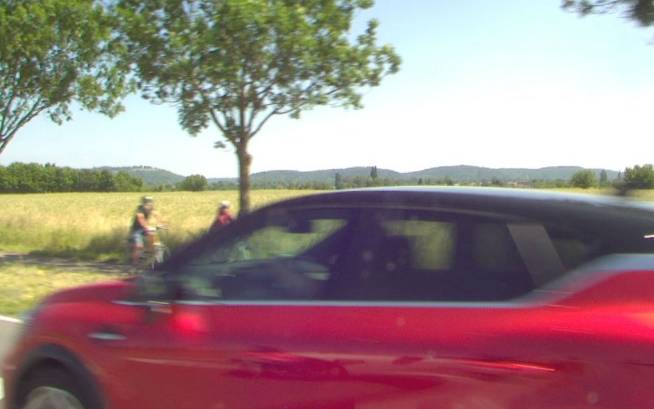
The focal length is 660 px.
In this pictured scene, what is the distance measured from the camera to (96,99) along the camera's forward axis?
27446 millimetres

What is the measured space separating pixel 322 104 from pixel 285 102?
4.38 m

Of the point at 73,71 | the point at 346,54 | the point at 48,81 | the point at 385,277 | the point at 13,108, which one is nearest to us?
the point at 385,277

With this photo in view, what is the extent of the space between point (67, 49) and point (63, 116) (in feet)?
17.1

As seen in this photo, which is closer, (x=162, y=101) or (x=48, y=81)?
(x=162, y=101)

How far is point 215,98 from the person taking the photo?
19.9 metres

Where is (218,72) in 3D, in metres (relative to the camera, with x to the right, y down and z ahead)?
(-2.49, -2.93, 15.28)

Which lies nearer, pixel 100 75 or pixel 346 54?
pixel 346 54

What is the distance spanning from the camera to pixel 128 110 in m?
28.8

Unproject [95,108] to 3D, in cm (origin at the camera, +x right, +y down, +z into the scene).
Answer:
(-999, -399, 2890)

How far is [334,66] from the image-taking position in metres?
18.7

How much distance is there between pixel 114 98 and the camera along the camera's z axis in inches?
1124

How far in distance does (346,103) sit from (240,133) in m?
3.44

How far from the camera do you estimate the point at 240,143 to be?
18681 mm

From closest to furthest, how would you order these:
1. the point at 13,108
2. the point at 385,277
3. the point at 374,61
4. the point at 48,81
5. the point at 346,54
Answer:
the point at 385,277 < the point at 346,54 < the point at 374,61 < the point at 13,108 < the point at 48,81

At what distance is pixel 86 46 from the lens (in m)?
26.7

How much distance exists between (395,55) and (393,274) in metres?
17.7

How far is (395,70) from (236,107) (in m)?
4.96

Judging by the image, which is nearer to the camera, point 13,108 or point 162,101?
point 162,101

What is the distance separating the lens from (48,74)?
1189 inches

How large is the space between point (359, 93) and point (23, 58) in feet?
60.0

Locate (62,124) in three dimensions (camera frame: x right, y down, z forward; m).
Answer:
(-12.59, -3.70, 31.94)

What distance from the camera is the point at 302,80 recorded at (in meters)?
18.5
